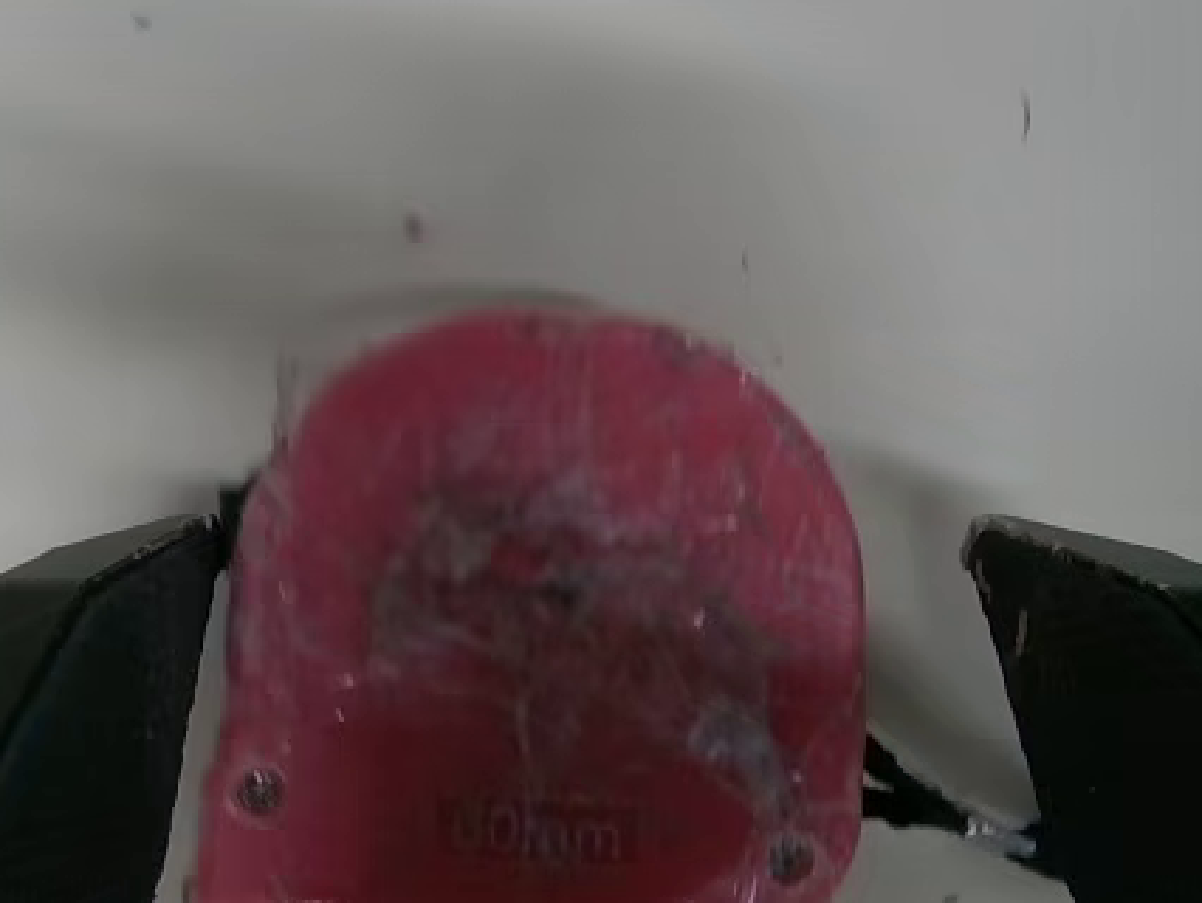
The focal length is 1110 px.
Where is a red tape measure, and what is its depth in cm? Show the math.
Position in the image: (537, 653)
Edge pixels: (230, 614), (865, 635)
Size in the image = sqrt((865 - 230)^2 + (635 - 614)^2) = 635 px
Physical size: about 5.2 cm
Distance from the camera = focal length * physical size / size in the image = 1110 * 5.2 / 635 = 9.1 cm
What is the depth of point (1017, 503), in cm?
11.5
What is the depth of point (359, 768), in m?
0.087
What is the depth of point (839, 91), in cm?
12.6
